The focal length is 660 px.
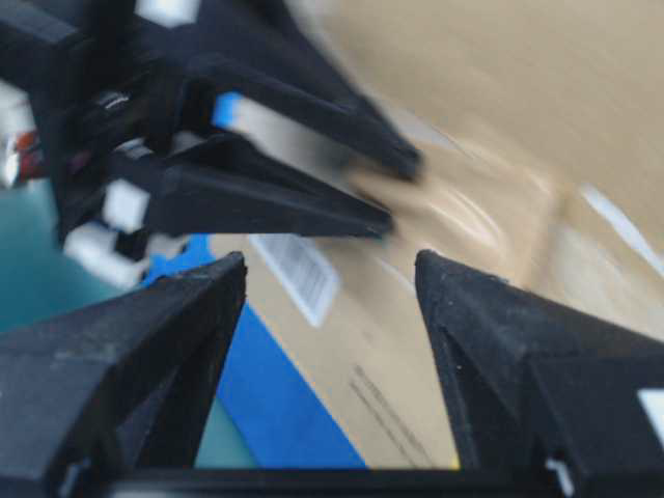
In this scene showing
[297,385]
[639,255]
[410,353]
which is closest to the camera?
[639,255]

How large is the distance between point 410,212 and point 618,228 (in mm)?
67

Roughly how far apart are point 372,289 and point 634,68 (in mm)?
114

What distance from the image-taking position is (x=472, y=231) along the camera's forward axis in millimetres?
192

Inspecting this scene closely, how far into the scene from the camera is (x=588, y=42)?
15.8cm

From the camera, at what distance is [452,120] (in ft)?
0.634

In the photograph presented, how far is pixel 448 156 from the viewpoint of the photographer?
0.643 feet

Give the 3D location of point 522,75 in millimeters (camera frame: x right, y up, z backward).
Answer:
(53, 44, -172)

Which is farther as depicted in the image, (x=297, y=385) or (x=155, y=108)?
(x=297, y=385)

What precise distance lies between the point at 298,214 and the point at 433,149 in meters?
0.046

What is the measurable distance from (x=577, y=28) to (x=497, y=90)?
0.026m

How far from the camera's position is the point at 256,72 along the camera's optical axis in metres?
0.181

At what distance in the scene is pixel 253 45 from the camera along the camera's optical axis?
0.586ft

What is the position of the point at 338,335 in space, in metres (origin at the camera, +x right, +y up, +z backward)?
(0.007, -0.035, -0.251)

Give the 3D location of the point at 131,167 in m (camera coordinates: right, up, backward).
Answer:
(-0.055, 0.023, -0.194)

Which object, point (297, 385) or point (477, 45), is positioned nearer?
point (477, 45)

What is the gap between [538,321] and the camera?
91 millimetres

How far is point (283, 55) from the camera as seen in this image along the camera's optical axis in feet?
0.591

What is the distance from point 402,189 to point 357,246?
0.034m

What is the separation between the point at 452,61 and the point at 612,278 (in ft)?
0.249

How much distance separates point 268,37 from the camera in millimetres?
179

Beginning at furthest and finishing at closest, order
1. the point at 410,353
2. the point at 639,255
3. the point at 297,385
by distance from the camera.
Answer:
the point at 297,385 > the point at 410,353 > the point at 639,255
